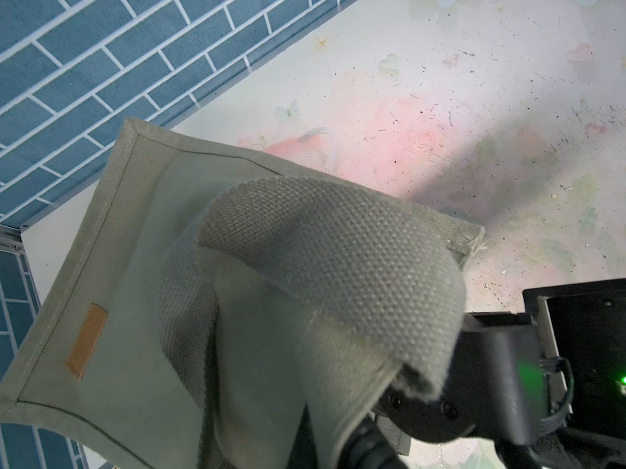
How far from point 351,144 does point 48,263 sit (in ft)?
1.805

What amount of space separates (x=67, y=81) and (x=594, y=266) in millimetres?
774

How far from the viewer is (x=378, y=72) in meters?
0.473

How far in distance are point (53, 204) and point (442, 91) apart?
28.25 inches

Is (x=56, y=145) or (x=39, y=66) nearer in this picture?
(x=39, y=66)

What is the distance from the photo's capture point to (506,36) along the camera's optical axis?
1.493ft

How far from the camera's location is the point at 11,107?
0.393 m

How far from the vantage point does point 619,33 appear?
42.6 cm

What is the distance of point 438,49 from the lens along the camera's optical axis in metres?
0.467

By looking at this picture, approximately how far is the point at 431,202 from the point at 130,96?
0.516 m

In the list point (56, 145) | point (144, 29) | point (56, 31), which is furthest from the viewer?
point (56, 145)

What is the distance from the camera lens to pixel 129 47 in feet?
1.377

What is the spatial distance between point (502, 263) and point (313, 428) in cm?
39.2

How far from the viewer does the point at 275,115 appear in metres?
0.482

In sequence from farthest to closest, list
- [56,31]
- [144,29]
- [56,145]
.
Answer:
[56,145] > [144,29] > [56,31]

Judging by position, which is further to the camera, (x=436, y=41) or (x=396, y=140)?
(x=436, y=41)

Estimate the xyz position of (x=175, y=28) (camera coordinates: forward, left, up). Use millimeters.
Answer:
(434, 210, 295)

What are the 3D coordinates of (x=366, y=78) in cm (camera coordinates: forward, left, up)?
(47.4, -9.4, 25.4)

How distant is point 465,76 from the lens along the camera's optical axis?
1.463 ft

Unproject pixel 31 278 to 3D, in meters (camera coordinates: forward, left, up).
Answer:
(0.495, 0.509, -0.076)

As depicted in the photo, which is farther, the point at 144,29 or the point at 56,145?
the point at 56,145

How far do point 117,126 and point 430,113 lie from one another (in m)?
0.534

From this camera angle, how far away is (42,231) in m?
0.487
